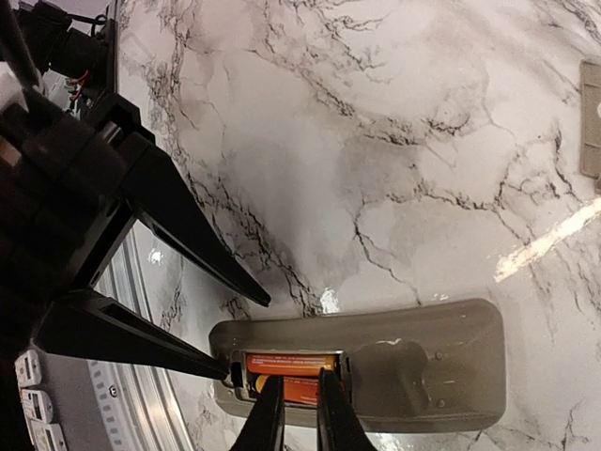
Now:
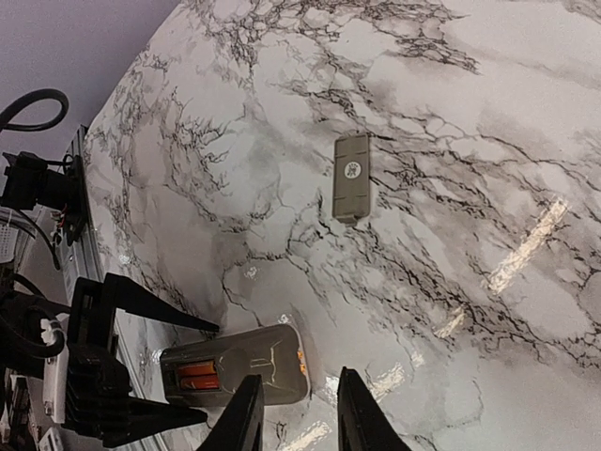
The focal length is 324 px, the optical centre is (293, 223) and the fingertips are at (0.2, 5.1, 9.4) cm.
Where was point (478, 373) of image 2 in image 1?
out of view
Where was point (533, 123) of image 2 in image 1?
out of view
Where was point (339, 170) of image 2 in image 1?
[589, 104]
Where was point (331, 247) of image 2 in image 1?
[570, 216]
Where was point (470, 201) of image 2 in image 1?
out of view
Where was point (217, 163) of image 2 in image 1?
[360, 32]
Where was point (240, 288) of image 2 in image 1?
[393, 241]
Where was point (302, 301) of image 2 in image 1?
[510, 289]
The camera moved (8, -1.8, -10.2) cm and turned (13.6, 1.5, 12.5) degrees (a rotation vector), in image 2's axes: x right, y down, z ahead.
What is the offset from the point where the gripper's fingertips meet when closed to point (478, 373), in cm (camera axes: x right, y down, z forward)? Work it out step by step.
Same point in image 1: out of view, so can't triangulate
Estimated depth ≈ 13.3 cm
Right of the camera ≈ 9.4 cm
Down from the camera ≈ 7.6 cm
Offset = (right, down, depth) − fingertips = (9.4, 7.6, 13.3) − (0.2, 5.1, 9.4) = (9.2, 2.5, 3.9) cm
Between the fingers? no
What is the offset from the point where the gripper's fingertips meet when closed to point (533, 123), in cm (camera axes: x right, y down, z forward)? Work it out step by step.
Same point in image 1: out of view, so can't triangulate
Estimated depth ≈ 14.4 cm
Right of the camera ≈ 13.8 cm
Down from the camera ≈ -5.7 cm
Offset = (right, down, depth) − fingertips = (13.8, -5.7, 14.4) − (0.2, 5.1, 9.4) = (13.6, -10.8, 5.0) cm
Between the fingers? no
